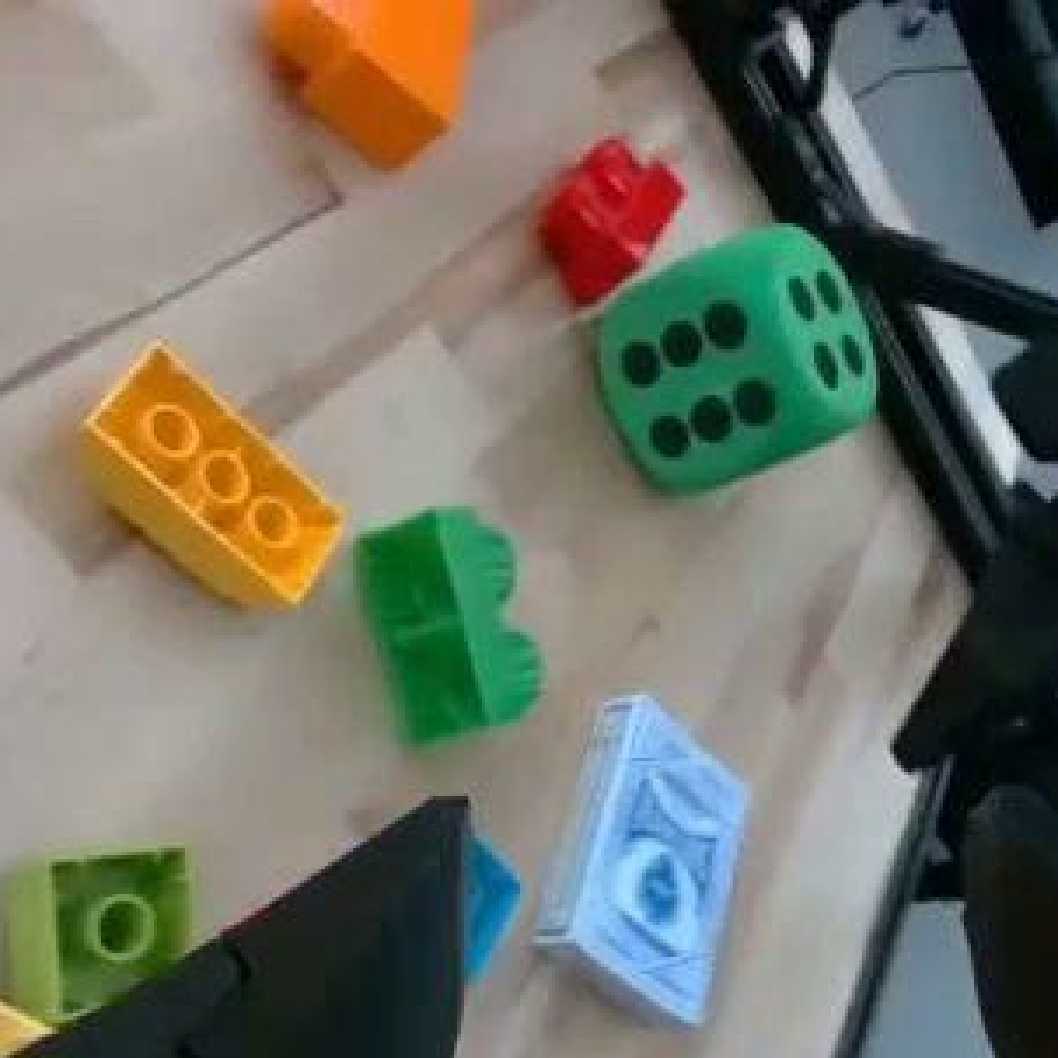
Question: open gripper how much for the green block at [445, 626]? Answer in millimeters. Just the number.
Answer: 40

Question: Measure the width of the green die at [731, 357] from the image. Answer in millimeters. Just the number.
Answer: 102

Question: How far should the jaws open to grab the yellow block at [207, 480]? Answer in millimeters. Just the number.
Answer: 38

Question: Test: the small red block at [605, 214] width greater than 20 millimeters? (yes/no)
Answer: yes

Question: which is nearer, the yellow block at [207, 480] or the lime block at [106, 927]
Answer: lime block

